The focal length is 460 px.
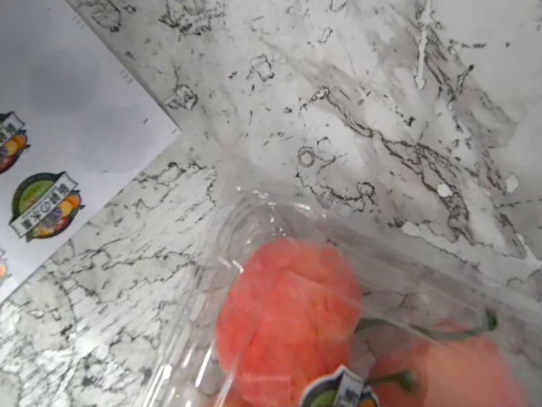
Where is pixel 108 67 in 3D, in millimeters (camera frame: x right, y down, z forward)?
(-56, -45, 165)

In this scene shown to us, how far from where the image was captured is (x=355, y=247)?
0.507ft

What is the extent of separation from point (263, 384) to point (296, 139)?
0.079 m

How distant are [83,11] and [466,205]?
0.150m

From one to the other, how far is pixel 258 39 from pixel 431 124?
6.9 cm

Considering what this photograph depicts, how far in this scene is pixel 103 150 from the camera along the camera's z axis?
0.163m

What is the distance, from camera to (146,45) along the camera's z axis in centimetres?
16.6

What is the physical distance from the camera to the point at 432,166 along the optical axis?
15.6cm

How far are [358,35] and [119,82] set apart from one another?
8.7 cm

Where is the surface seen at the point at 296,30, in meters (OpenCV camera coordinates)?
(0.010, -0.059, 0.163)

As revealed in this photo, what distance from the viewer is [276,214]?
0.516ft

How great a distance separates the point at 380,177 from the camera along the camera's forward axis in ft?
0.514

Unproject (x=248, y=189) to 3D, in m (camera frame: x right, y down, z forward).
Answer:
(-0.007, -0.005, 0.159)

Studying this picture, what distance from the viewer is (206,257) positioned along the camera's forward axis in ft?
0.516

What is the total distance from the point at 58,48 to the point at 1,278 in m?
0.075

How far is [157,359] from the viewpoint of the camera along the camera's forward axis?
155mm

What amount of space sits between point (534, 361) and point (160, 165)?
0.141 metres

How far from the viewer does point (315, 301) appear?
0.112 meters
